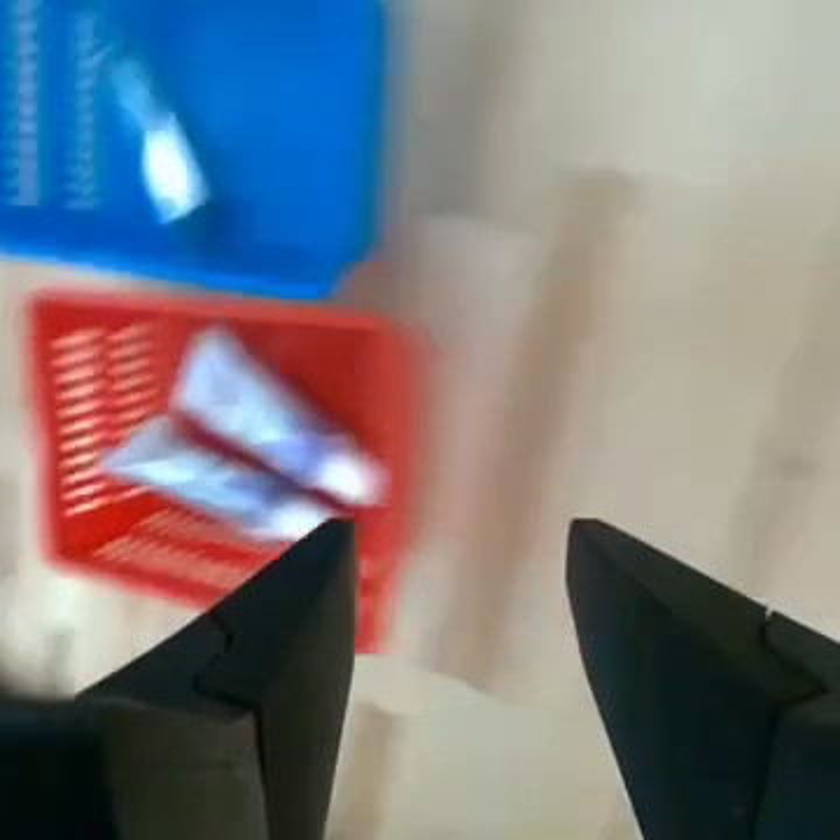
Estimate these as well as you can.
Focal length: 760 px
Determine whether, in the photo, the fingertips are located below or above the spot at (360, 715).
above
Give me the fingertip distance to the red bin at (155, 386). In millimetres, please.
243 mm
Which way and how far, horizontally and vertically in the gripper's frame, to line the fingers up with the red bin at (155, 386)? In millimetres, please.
left by 114 mm / down by 38 mm
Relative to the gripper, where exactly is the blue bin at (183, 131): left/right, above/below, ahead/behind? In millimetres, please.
left by 96 mm / up by 64 mm / forward by 221 mm
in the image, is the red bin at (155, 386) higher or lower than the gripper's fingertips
higher
